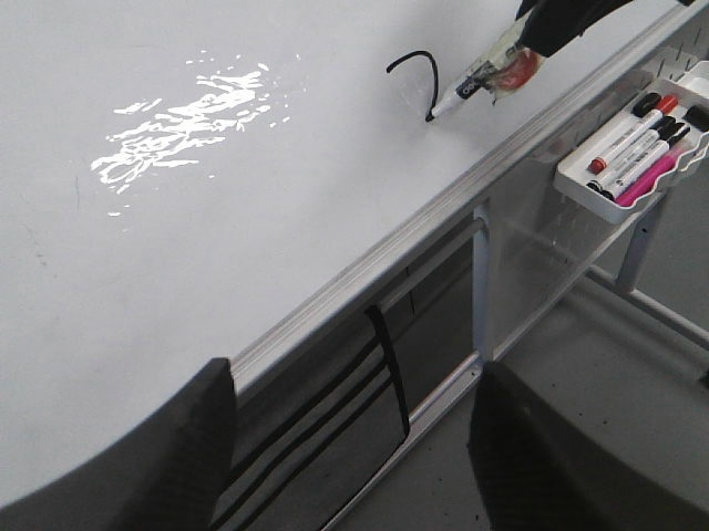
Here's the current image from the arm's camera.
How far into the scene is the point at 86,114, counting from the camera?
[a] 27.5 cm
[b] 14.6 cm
a
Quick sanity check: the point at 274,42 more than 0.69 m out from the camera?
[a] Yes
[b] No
b
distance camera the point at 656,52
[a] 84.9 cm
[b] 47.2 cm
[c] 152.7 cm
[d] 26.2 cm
b
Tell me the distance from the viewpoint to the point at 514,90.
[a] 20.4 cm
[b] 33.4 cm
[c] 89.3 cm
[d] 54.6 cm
b
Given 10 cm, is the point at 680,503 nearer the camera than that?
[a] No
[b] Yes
b
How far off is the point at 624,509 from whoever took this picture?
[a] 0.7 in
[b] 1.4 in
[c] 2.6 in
c
